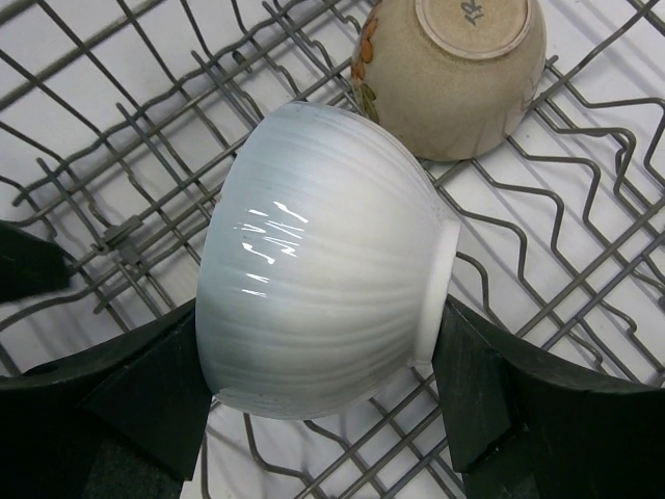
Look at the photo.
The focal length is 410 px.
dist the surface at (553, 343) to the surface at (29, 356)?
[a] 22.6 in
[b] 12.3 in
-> b
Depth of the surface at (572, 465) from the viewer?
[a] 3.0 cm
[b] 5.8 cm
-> b
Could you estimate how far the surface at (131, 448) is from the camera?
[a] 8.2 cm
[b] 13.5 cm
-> a
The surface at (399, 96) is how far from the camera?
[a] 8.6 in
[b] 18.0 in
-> a
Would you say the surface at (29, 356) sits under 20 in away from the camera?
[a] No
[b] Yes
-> b
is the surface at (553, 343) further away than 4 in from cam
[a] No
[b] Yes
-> b
